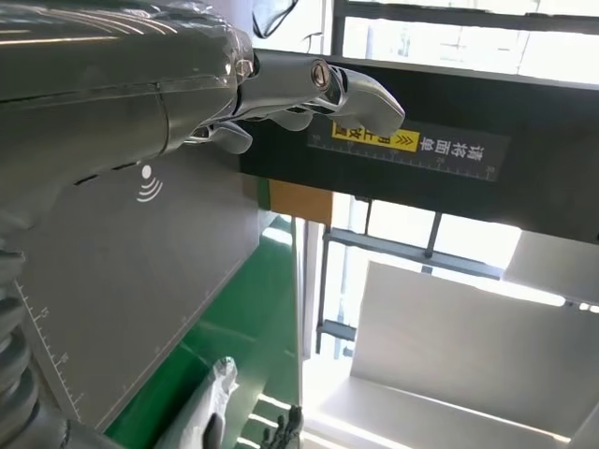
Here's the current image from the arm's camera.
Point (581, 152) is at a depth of 37.6 centimetres.
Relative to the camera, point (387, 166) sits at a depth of 44.4 centimetres.
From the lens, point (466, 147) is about 40.7 centimetres away.
